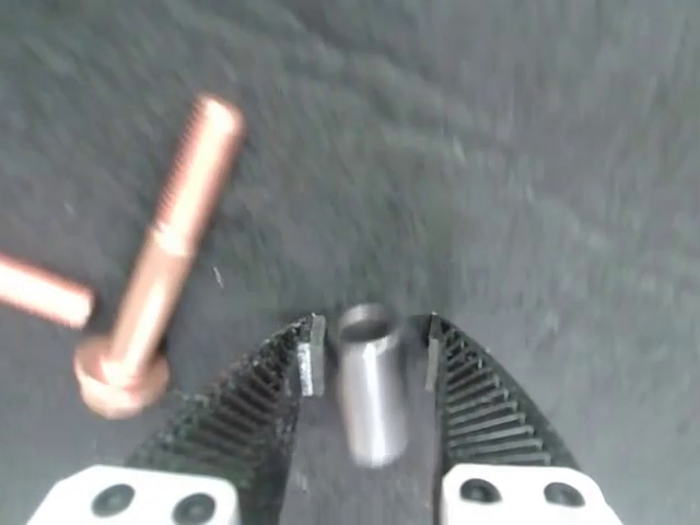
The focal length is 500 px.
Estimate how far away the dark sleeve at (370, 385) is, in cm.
12.3
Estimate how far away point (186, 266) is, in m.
0.120
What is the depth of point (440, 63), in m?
0.100
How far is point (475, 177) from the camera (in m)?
0.110
